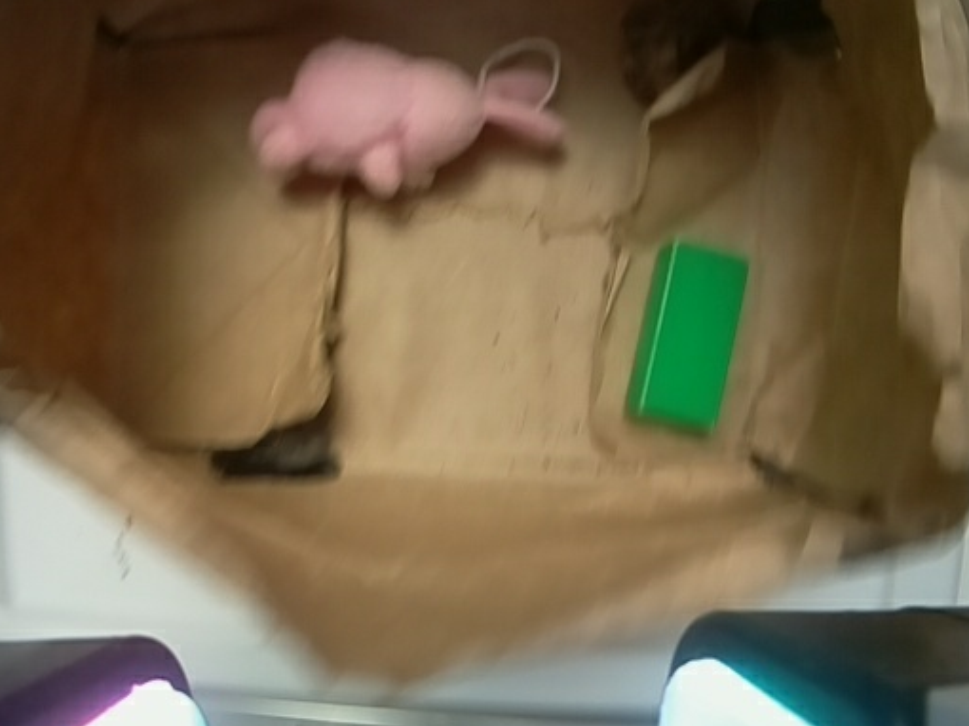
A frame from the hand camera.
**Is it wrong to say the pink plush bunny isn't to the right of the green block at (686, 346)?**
No

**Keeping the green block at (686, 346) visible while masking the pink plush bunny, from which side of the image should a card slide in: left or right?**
Left

